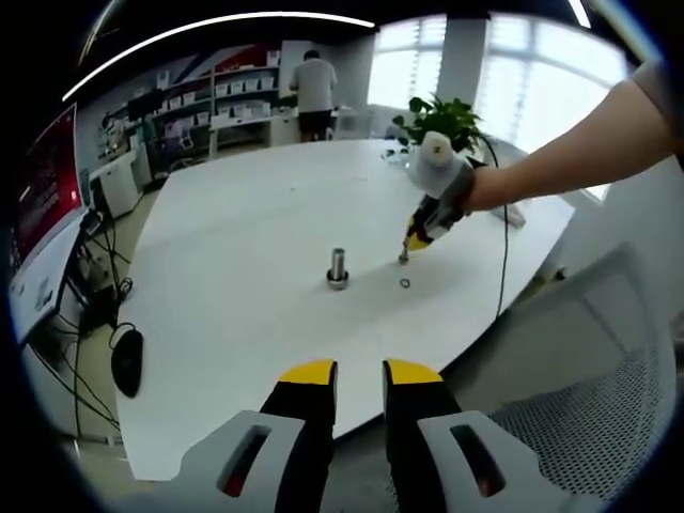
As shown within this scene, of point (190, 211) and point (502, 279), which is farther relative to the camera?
point (190, 211)

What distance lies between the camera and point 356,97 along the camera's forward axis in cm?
346.4

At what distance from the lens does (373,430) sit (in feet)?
0.670

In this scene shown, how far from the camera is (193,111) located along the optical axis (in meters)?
2.951

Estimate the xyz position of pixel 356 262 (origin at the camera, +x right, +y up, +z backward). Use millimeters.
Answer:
(-2, -2, -406)

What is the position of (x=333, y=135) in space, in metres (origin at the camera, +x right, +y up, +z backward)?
(-0.264, 1.420, -2.271)

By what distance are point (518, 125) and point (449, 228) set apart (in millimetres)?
2534

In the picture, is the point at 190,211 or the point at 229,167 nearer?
the point at 190,211

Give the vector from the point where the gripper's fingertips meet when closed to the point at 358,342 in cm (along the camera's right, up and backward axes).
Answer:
(0.4, -5.8, -16.4)

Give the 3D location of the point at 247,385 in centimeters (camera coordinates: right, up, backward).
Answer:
(-13.4, -15.1, -22.2)

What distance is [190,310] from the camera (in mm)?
284

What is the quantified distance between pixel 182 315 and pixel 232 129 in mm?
4889

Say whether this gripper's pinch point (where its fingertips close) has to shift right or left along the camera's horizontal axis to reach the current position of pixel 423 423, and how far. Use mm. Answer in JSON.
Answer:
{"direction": "right", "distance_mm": 24}

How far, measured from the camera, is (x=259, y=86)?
3336 mm

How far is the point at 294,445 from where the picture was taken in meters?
0.048

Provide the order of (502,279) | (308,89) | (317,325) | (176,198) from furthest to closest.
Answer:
1. (308,89)
2. (176,198)
3. (502,279)
4. (317,325)

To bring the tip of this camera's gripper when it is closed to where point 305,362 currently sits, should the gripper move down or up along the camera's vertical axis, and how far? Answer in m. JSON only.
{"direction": "down", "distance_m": 0.076}

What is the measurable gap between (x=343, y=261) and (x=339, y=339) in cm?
11.1

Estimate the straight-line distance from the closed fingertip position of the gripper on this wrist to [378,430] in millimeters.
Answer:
165

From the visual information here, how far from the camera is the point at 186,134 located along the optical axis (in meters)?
2.887

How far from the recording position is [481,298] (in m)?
0.364

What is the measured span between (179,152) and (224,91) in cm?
159.6

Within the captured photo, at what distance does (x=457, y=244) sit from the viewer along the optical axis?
0.485m

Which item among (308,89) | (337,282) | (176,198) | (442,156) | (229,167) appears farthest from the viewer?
(308,89)

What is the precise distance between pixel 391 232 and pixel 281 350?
1.092 feet

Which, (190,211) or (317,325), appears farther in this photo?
(190,211)

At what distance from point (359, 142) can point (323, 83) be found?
163.9 centimetres
